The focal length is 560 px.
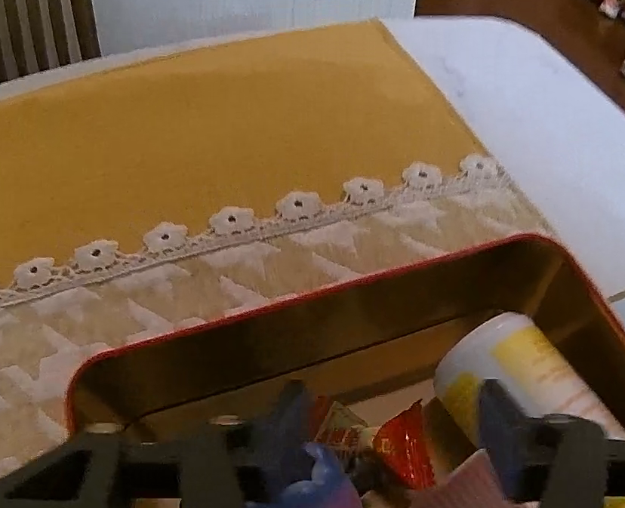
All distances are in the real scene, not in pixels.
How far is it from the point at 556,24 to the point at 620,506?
2166mm

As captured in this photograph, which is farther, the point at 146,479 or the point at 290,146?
the point at 290,146

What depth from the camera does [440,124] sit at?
1.072 ft

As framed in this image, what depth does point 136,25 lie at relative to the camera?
1.01 m

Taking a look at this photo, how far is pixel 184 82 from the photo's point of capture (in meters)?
0.35

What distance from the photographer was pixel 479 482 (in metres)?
0.16

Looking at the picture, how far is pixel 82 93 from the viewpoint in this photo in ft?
1.13

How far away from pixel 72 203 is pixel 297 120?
0.14 metres

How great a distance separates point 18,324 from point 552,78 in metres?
0.37

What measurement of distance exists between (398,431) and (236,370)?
0.06 metres

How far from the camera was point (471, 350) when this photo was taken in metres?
0.18

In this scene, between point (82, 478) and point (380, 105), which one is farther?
point (380, 105)

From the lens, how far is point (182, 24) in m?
1.04

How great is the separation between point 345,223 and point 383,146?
6.3 cm

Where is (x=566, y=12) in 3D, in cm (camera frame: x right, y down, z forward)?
(99.8, -99.2, 197.1)

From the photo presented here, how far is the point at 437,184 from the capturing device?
0.29m

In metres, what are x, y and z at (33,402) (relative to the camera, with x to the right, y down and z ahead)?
(-0.123, 0.063, 0.218)

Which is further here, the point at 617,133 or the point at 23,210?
the point at 617,133

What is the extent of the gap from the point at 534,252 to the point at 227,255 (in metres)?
0.14

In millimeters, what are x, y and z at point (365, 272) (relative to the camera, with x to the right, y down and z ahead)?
(24, 9, 259)

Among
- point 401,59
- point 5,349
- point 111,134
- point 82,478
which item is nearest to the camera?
point 82,478

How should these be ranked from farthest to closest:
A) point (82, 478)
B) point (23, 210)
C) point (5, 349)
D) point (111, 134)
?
point (111, 134) > point (23, 210) > point (5, 349) > point (82, 478)

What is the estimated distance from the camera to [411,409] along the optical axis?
7.38 inches
